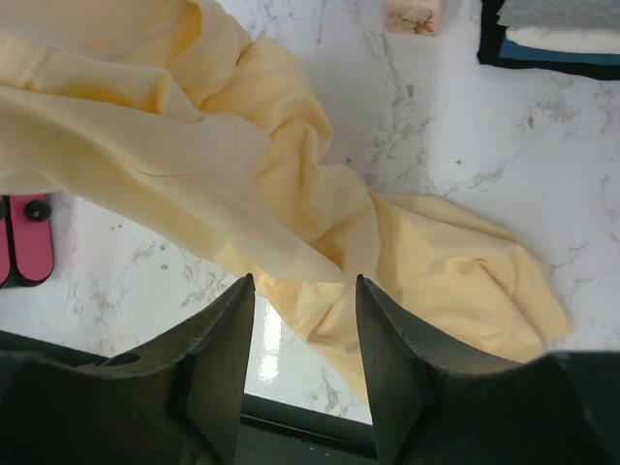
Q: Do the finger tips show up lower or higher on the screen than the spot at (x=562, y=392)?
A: higher
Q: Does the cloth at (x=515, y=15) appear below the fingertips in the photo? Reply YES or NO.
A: NO
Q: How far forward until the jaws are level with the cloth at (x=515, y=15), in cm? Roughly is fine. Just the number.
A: 28
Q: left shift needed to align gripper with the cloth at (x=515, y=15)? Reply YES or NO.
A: NO
